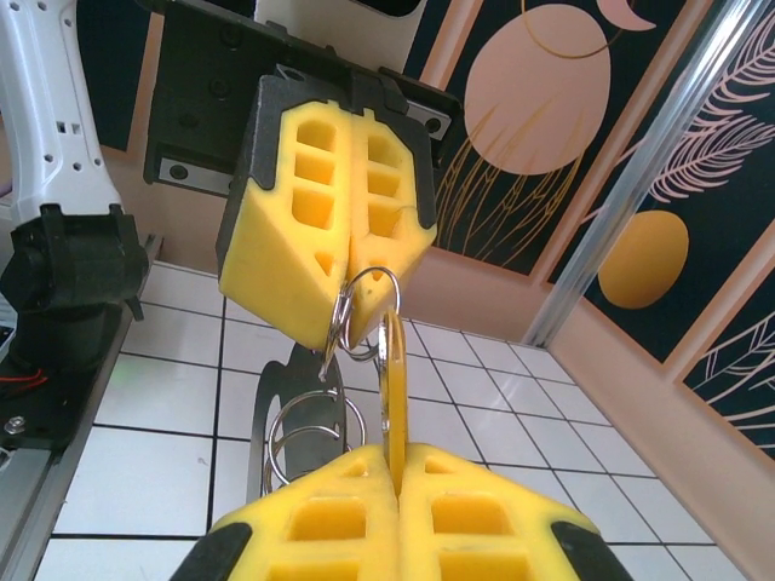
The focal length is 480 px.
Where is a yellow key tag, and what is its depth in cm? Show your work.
Position in the image: (391, 356)
Edges: (390, 310), (397, 494)
Apparent span = sqrt((397 - 390)^2 + (494 - 310)^2) = 184 px
Physical span: about 3.1 cm
Depth = focal length * physical span / apparent span = 480 * 3.1 / 184 = 8.1 cm
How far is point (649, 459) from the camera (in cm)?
70.6
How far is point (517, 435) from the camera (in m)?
0.623
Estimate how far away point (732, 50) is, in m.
0.748
